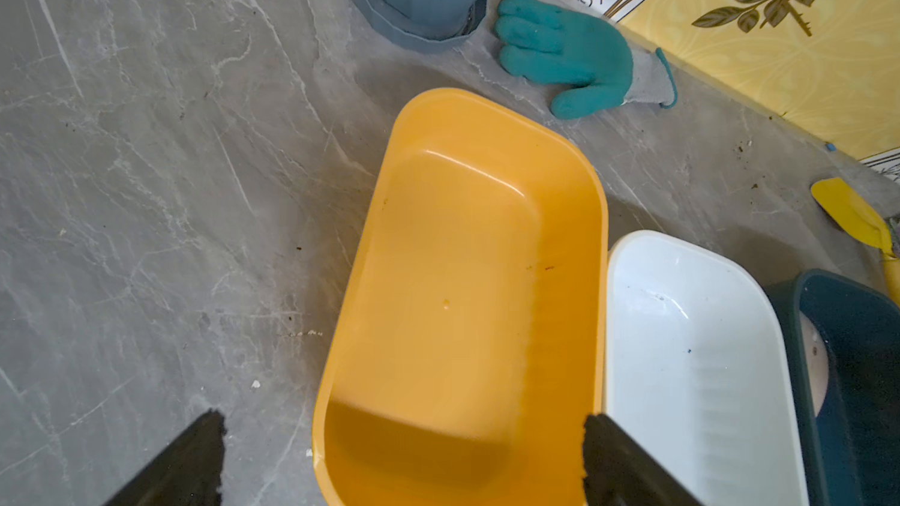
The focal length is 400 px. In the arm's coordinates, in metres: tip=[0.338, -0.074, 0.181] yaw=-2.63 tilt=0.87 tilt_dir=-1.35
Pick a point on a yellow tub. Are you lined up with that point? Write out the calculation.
Yellow tub: pixel (460, 391)
Going straight down, the gripper lands at: (324, 402)
Offset right in the image: about 0.103 m
Offset up in the image: about 0.000 m
Image right, in the arm's axes = (cos(yaw), sin(yaw)) = (cos(-2.63), sin(-2.63)) = (-0.872, -0.490)
Image up, in the arm's axes = (-sin(yaw), cos(yaw)) = (0.490, -0.872)
Move = offset right * image right + offset up * image up = 0.103 * (-0.872, -0.490) + 0.000 * (0.490, -0.872) = (-0.090, -0.050) m
New position = tip + move = (0.338, -0.074) + (-0.090, -0.050) = (0.248, -0.124) m
Length of the move = sqrt((-0.090)^2 + (-0.050)^2) = 0.103 m
Lined up (within 0.02 m)? 0.103 >= 0.02, so no
